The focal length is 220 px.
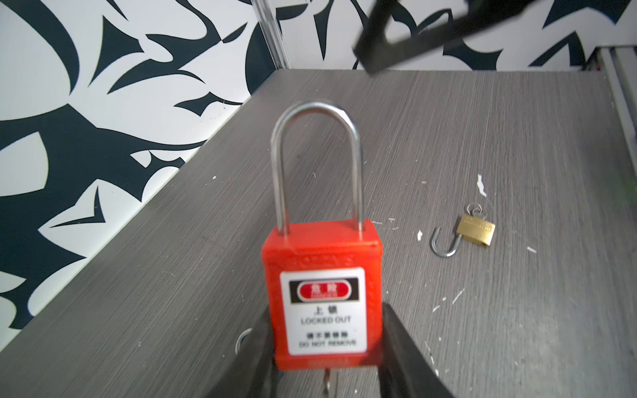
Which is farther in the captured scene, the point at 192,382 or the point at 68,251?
the point at 68,251

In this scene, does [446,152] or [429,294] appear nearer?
[429,294]

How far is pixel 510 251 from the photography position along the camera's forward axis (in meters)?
0.251

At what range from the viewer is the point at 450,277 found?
25.0 cm

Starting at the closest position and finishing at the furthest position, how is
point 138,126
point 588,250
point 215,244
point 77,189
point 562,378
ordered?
point 562,378 < point 588,250 < point 215,244 < point 77,189 < point 138,126

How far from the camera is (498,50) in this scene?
18.59 inches

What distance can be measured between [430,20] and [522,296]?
517 millimetres

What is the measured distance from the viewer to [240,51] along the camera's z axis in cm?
61.1

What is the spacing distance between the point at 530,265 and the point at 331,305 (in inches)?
10.84

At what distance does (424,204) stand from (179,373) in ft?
1.169

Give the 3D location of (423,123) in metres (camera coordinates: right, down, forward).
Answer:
(0.174, -0.112, 0.403)

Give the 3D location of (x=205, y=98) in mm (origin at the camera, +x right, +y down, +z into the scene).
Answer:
(-302, -213, 554)

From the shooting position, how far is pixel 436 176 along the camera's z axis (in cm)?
33.1

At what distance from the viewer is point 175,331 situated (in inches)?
11.24

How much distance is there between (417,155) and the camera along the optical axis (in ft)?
1.192

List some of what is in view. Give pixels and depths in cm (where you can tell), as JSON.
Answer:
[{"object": "brass padlock", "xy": [477, 229], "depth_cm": 26.5}, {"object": "red padlock", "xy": [323, 302], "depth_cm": 7.4}, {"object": "silver key", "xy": [331, 380]}]

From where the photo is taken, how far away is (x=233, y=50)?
23.37 inches

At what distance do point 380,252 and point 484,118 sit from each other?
0.415 meters
